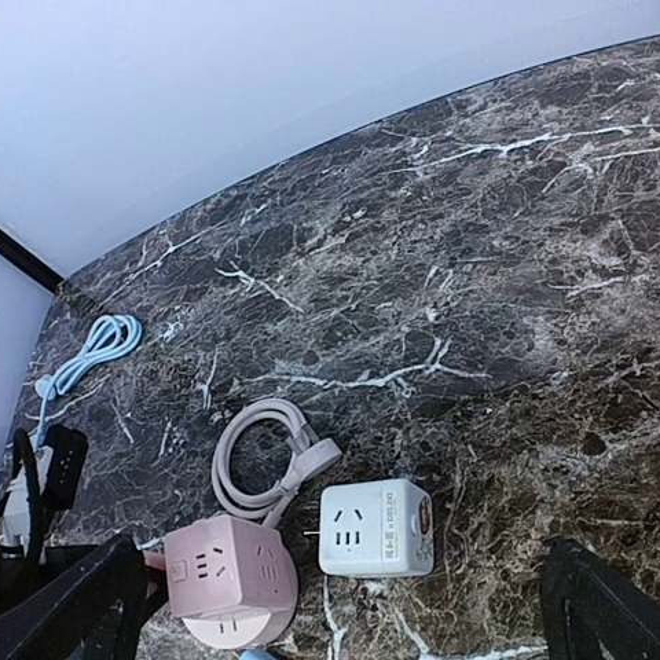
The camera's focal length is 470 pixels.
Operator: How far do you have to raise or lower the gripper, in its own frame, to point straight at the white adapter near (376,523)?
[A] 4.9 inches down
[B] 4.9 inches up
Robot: A
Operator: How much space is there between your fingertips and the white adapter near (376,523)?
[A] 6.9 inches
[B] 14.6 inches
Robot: A
